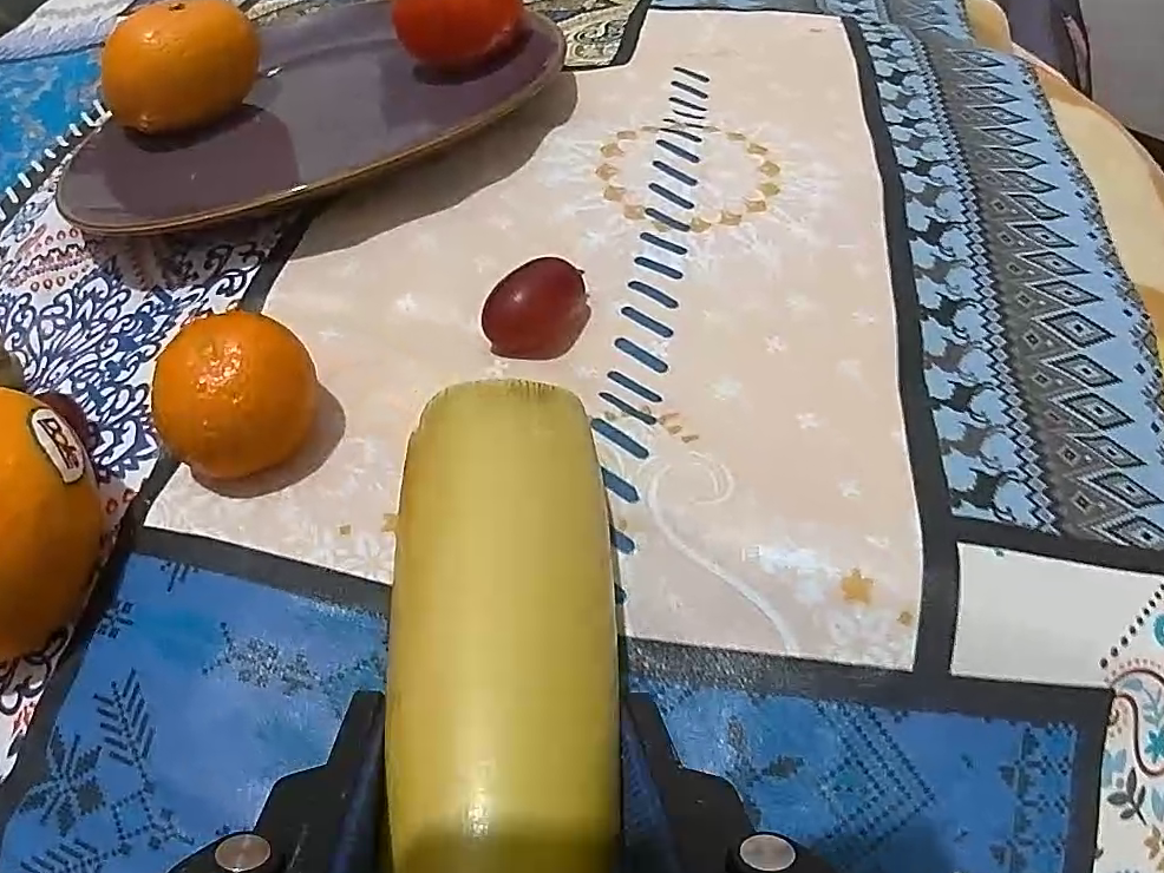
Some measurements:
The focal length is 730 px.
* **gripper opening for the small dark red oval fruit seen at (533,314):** 25 millimeters
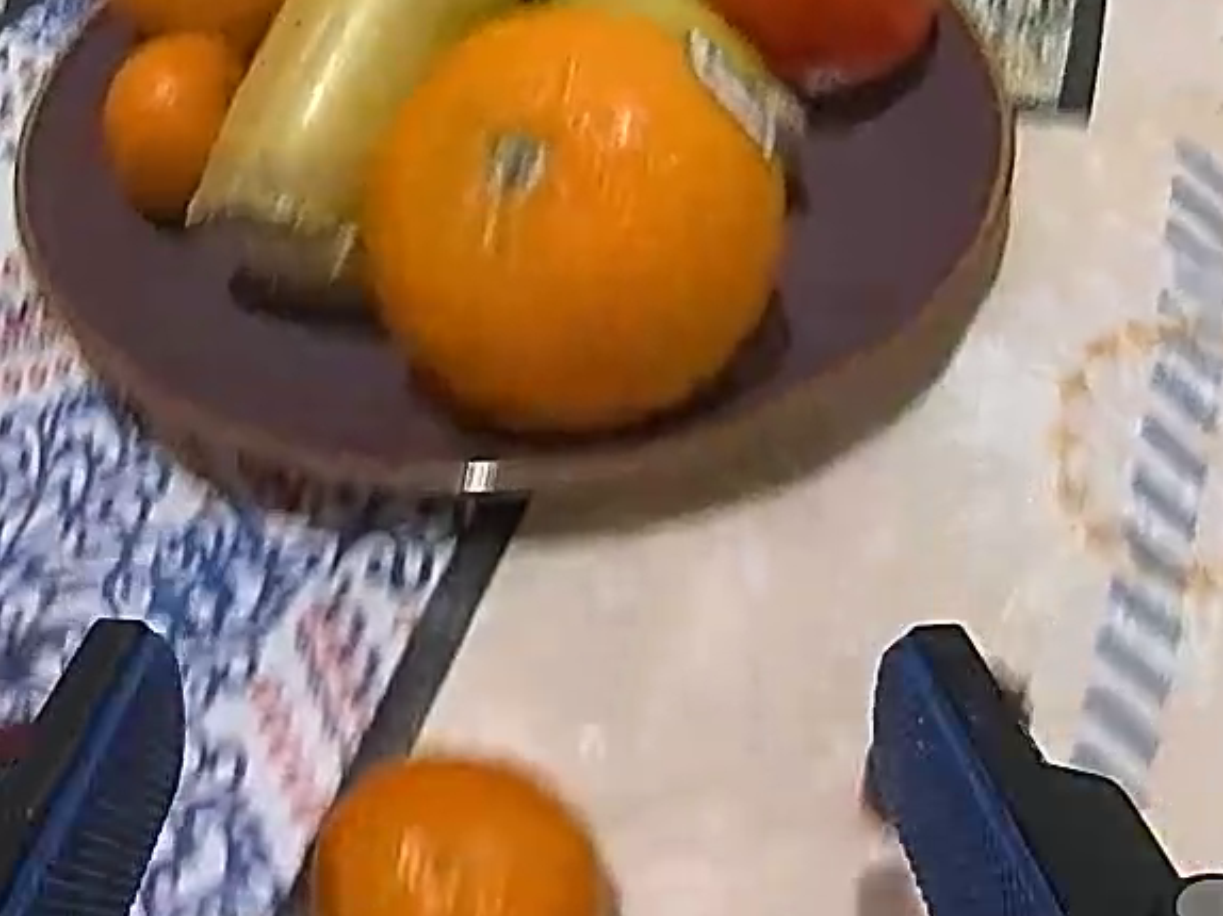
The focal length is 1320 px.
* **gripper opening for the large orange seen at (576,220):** 57 millimeters
